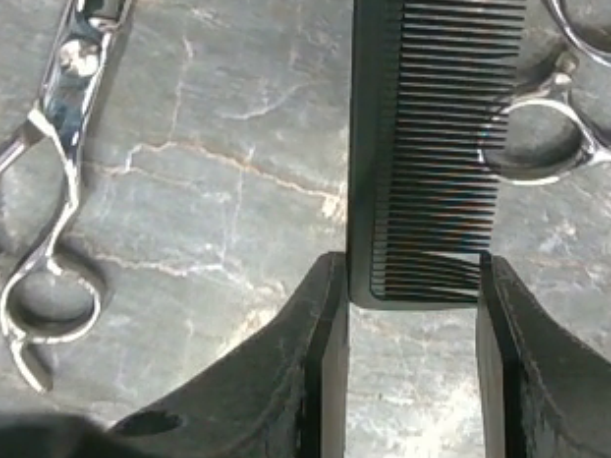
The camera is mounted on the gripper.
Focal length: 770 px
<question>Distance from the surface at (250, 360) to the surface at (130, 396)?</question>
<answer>Just about 14 cm.</answer>
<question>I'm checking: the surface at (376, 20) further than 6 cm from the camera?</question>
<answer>yes</answer>
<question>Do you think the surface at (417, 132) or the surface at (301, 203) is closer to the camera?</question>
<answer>The surface at (417, 132) is closer to the camera.</answer>
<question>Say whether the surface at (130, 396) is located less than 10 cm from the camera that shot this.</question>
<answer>no</answer>
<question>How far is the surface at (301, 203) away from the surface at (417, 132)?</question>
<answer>Estimated: 6 cm.</answer>
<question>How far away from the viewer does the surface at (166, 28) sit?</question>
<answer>It's 16 cm away.</answer>
